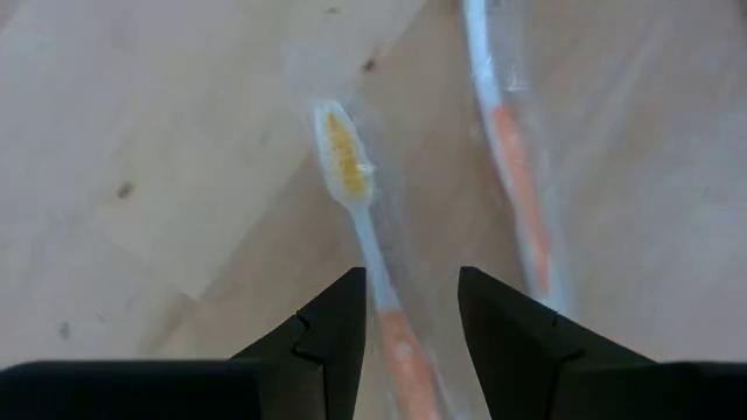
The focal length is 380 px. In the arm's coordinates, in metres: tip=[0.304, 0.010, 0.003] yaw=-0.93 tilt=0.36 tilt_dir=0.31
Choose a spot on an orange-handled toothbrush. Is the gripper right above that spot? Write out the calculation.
Orange-handled toothbrush: pixel (355, 210)
Going straight down, the gripper lands at: (403, 272)
Offset right in the picture ≈ -0.015 m
Offset up in the picture ≈ 0.020 m
Picture right, in the arm's axes = (cos(yaw), sin(yaw)) = (cos(-0.93), sin(-0.93)) = (0.598, -0.802)
Picture up, in the arm's axes = (-sin(yaw), cos(yaw)) = (0.802, 0.598)
Move = offset right * picture right + offset up * picture up = -0.015 * (0.598, -0.802) + 0.020 * (0.802, 0.598) = (0.007, 0.024) m
New position = tip + move = (0.304, 0.010) + (0.007, 0.024) = (0.311, 0.034) m
Length of the move = sqrt(0.007^2 + 0.024^2) = 0.025 m
Lined up (within 0.02 m)? 0.025 >= 0.02, so no
